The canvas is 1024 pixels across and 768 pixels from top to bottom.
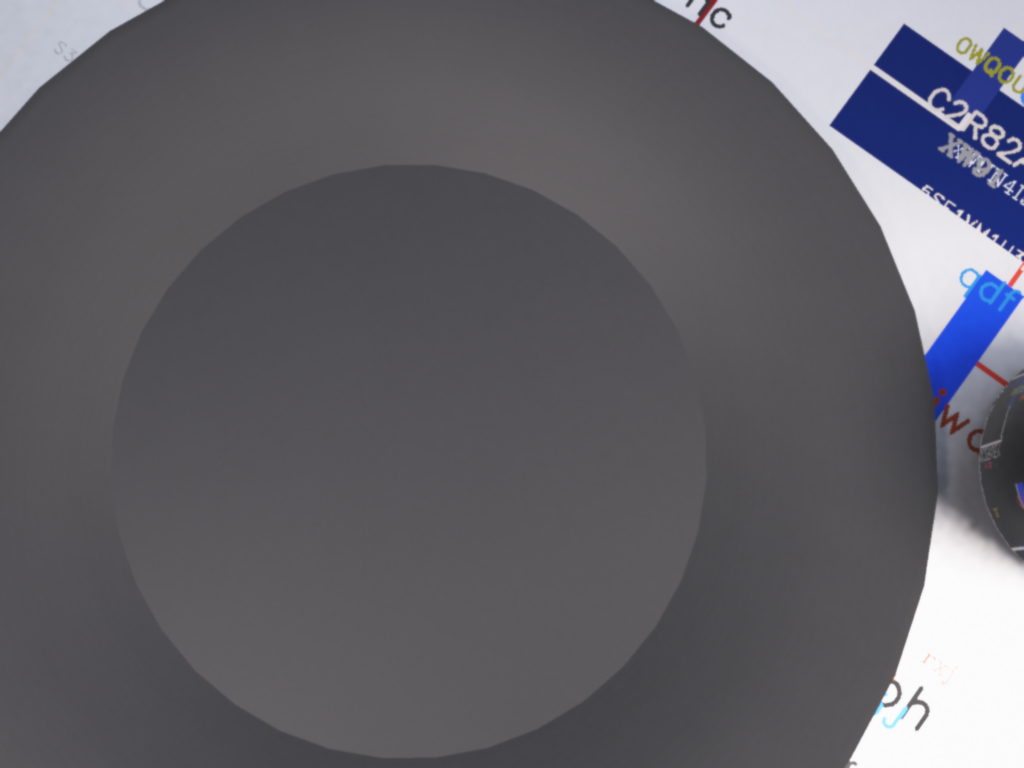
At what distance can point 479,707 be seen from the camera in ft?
1.445

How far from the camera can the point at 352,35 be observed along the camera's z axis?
45.3 centimetres

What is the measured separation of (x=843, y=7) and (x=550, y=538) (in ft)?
0.537

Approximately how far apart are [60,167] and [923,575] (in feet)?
0.797

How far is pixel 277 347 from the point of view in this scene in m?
0.452

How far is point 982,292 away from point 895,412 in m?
0.046

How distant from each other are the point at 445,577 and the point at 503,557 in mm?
16

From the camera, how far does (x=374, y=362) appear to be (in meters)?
0.452

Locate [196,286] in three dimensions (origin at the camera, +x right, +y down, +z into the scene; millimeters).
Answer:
(-83, -26, 454)

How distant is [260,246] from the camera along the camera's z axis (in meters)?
0.456

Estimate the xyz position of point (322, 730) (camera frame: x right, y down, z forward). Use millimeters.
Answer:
(-48, 88, 440)

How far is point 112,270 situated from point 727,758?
201mm

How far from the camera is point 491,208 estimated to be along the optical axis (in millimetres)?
457

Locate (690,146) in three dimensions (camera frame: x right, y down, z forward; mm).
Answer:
(46, -62, 450)

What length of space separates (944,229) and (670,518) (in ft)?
0.350

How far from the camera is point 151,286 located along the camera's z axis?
453mm

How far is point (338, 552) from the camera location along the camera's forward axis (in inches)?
17.54

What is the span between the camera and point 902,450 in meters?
0.436
